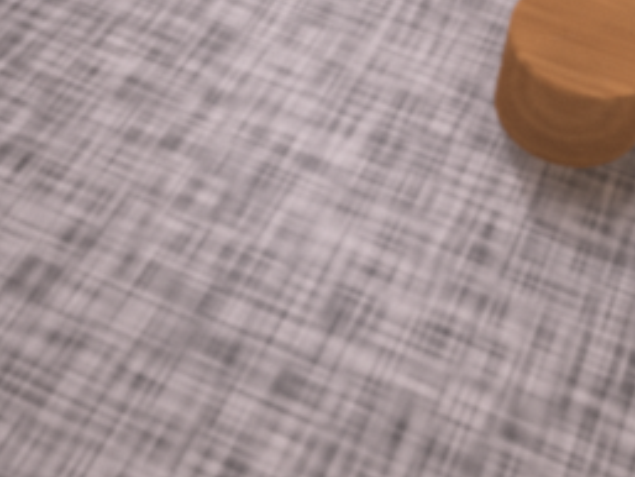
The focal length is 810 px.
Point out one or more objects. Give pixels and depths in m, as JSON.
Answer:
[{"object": "cylinder", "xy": [581, 70], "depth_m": 0.207}]

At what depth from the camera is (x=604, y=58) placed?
20.9 centimetres

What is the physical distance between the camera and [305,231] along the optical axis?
0.737 feet

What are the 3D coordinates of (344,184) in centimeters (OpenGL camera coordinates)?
(0.8, 1.5, -23.2)

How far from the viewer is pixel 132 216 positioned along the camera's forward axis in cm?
23.0

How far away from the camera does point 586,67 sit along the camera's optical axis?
0.208m

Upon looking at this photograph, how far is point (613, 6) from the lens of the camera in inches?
8.59

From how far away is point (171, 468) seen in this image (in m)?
0.195

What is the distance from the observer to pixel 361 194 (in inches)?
9.04

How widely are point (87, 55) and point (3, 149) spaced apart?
0.039 m

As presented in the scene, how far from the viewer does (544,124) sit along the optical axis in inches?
8.61

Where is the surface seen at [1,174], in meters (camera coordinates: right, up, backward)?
(-0.086, 0.018, -0.238)
